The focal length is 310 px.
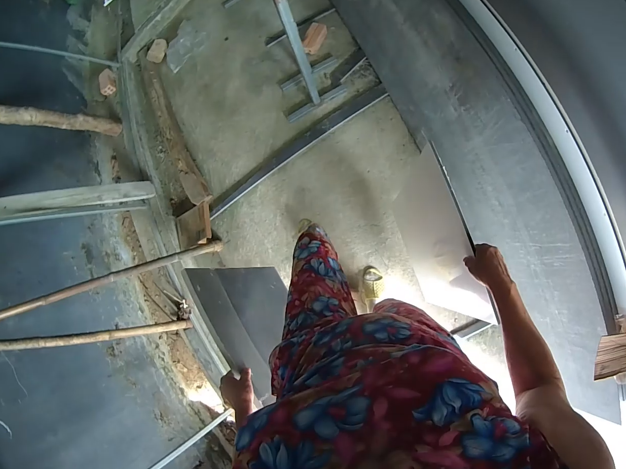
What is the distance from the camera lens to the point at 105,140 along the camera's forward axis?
1.487m

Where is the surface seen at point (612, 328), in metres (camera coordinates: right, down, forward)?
(0.799, 0.287, 0.534)

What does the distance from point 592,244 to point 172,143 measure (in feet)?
5.291

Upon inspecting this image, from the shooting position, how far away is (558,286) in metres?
0.702

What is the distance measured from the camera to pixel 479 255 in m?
0.508

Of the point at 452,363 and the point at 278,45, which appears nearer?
the point at 452,363

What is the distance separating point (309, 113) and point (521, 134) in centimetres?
86.9

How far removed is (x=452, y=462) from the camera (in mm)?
158

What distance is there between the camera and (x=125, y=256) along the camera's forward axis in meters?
1.454

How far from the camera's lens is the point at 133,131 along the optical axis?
1276 millimetres

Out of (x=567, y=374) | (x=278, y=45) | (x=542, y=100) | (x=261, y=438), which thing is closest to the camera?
(x=261, y=438)

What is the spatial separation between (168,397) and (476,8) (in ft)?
6.190

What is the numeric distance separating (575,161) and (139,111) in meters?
1.795

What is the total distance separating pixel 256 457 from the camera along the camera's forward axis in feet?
0.736

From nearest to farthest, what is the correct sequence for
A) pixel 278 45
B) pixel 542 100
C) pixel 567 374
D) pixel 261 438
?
pixel 261 438 < pixel 542 100 < pixel 567 374 < pixel 278 45

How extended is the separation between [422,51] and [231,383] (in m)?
1.056

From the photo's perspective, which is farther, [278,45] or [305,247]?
[278,45]

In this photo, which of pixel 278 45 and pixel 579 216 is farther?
pixel 278 45

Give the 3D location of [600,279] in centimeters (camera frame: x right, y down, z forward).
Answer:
(73.5, 13.8, 55.5)

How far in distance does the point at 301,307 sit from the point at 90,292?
116.9 centimetres

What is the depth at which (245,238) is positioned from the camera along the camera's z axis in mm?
1334

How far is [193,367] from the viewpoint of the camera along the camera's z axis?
1421 mm

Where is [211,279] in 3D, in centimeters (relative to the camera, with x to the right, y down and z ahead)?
(-25.6, 11.1, 74.8)
